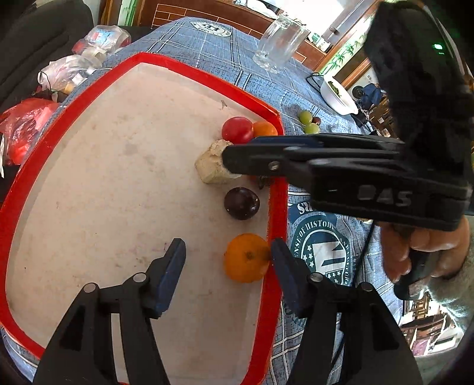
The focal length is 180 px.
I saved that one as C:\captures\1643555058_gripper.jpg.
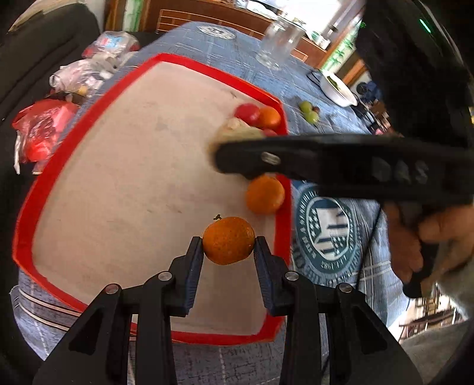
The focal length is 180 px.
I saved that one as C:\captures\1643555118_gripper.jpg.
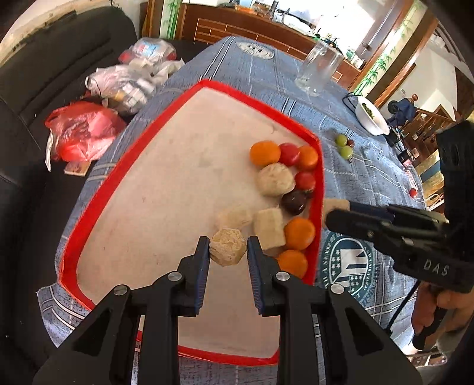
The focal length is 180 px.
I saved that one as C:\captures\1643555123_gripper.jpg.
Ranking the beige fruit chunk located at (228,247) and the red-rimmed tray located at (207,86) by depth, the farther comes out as the red-rimmed tray.
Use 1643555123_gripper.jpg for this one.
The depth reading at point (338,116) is 0.382 m.
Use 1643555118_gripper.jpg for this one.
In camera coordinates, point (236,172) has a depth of 0.100 m.
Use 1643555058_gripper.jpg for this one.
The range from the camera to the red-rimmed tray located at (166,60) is 0.167 m.
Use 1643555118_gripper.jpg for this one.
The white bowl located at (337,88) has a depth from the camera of 0.422 m.
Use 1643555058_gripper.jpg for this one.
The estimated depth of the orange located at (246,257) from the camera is 0.112 m.
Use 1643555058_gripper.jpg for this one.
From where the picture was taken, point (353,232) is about 0.224 m away.
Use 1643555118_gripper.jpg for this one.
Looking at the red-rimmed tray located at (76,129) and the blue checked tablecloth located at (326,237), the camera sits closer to the red-rimmed tray.
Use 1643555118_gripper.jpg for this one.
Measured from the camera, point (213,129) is 0.200 m away.
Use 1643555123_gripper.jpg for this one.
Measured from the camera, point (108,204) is 0.143 m away.
